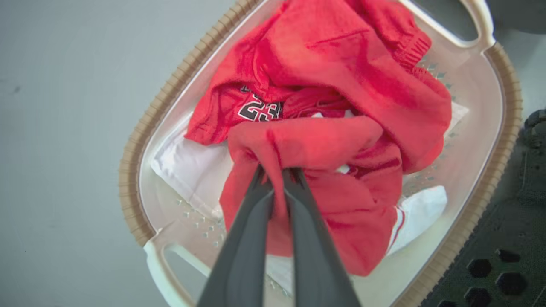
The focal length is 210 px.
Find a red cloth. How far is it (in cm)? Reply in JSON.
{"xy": [325, 61], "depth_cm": 17.1}
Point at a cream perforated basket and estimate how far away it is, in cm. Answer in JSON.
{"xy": [469, 64], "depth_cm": 18.7}
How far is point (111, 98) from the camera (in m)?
0.31
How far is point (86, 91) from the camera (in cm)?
31.1
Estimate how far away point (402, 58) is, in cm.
17.3
